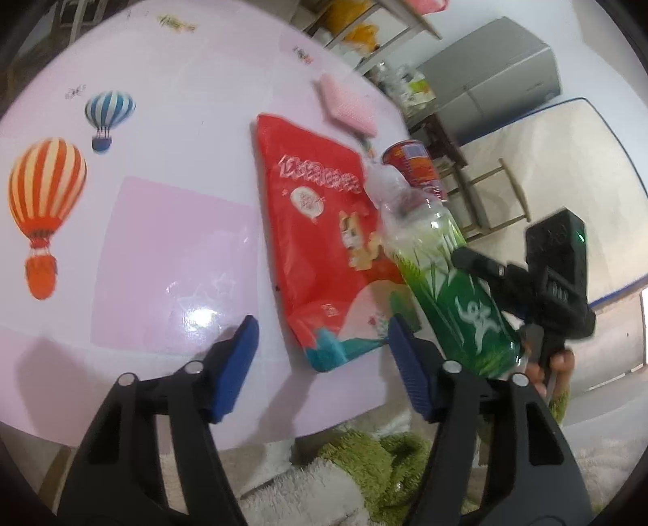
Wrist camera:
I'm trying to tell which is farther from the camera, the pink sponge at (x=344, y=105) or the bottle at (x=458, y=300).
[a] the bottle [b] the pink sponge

b

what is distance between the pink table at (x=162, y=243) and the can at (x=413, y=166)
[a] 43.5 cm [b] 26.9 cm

b

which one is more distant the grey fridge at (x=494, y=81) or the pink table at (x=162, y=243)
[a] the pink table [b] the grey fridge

b

